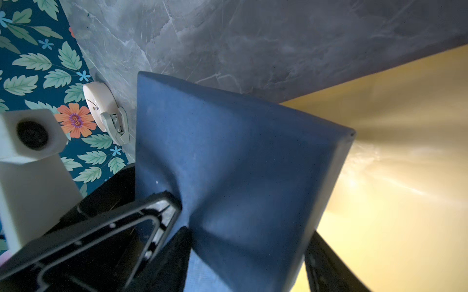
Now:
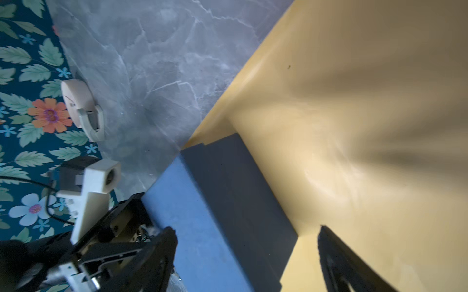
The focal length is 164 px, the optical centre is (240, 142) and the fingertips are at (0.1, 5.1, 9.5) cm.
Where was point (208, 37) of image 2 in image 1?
[263, 13]
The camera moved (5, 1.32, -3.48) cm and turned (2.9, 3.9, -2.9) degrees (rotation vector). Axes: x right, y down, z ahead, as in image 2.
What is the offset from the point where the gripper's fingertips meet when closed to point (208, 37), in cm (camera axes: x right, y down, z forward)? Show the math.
Match in image 1: (263, 13)
Lens distortion: small
Corrected for the turn = (263, 13) rotated by (-2.9, -3.9, 2.9) degrees = (257, 28)
Shift in x = 257 - 208 = 49 px
Pixels from centre = 257 - 240 = 17 px
Depth = (focal length · move right - pixels from centre · move ahead) / shift = (164 · 5 - 17 · (-3.48)) / 49 = (820 - (-59.16)) / 49 = 879.16 / 49 = 17.9 cm
Right of the camera ≈ -3.5 cm
Down from the camera ≈ -10.7 cm
Offset = (right, down, depth) - fingertips = (-3.5, -10.7, 17.9) - (0.1, 5.1, 9.5) = (-3.6, -15.8, 8.4) cm
Between the fingers? no
